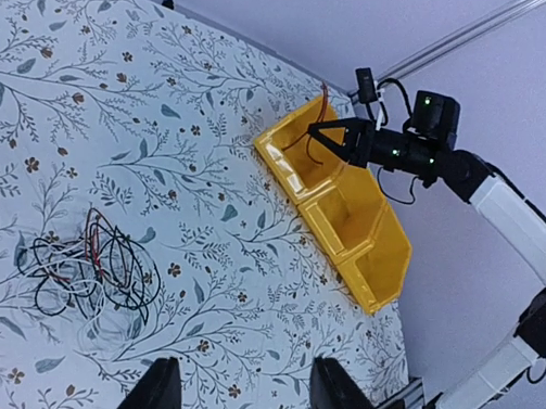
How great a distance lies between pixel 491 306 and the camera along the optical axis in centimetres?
67.2

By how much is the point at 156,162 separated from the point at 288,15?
0.420m

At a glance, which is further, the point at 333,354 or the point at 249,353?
the point at 333,354

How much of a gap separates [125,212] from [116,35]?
25.6cm

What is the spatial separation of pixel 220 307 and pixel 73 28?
1.341ft

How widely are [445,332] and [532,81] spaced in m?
0.579

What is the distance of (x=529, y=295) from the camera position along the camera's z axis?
617 mm

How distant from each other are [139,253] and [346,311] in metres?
0.388

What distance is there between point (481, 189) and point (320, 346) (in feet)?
1.089

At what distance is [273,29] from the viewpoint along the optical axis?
68.7 centimetres

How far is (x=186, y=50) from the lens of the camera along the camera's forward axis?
535 mm

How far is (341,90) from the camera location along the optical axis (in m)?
0.938

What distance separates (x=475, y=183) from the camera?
451mm

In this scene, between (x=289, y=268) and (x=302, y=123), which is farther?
(x=302, y=123)

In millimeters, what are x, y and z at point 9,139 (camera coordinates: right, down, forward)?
(-269, -65, 308)

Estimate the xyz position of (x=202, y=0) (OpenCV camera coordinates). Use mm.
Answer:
(-122, -364, 583)

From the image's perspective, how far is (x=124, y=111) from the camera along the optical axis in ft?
1.389

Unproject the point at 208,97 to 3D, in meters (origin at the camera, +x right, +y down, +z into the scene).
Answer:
(-0.096, -0.163, 0.540)

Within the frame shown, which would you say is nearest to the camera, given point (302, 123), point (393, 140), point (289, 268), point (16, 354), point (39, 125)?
point (16, 354)

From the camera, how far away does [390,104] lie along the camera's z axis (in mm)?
890

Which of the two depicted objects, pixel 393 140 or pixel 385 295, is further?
pixel 385 295

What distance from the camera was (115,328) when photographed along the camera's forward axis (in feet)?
1.112

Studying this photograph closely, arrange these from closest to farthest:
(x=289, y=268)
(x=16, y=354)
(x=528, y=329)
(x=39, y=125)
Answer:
(x=16, y=354) → (x=39, y=125) → (x=528, y=329) → (x=289, y=268)
